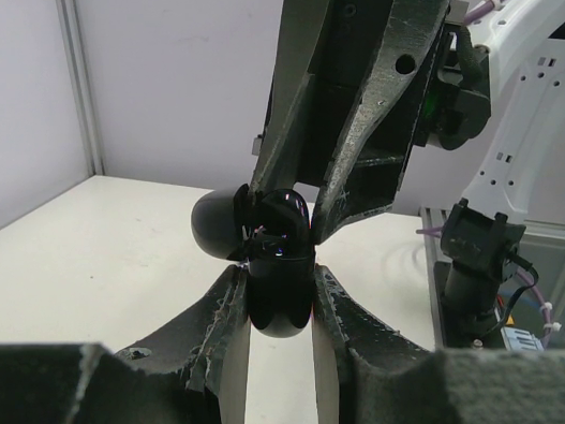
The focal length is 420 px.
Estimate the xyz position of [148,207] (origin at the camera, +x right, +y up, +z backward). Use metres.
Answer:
(-0.254, 0.008, -0.798)

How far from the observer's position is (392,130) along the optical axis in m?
0.185

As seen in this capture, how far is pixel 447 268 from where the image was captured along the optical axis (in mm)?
632

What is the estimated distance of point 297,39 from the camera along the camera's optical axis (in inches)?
6.95

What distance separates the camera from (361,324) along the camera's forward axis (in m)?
0.090

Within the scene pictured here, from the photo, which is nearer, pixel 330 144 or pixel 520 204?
pixel 330 144

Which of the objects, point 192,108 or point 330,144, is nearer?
point 330,144

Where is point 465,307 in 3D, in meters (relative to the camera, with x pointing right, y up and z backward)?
(0.233, -0.122, -0.530)

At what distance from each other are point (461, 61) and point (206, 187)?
2.303 feet

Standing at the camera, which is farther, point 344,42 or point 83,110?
point 83,110

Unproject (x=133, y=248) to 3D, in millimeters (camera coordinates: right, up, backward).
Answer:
(-237, -58, -666)

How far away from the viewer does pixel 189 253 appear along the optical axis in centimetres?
65.9

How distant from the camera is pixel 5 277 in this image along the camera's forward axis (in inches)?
23.06

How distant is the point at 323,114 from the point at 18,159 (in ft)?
2.484

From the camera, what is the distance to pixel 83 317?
0.518 m

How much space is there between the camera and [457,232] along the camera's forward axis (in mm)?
503

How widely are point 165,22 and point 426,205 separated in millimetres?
622

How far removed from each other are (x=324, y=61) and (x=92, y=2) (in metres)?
0.820

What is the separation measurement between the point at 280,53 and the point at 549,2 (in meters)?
0.306

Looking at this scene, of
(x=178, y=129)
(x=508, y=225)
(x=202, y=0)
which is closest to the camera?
(x=508, y=225)

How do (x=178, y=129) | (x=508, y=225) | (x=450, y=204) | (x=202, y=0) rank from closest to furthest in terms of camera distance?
1. (x=508, y=225)
2. (x=202, y=0)
3. (x=450, y=204)
4. (x=178, y=129)

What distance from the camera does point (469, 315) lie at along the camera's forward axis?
0.531 meters

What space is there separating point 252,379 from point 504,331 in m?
0.329
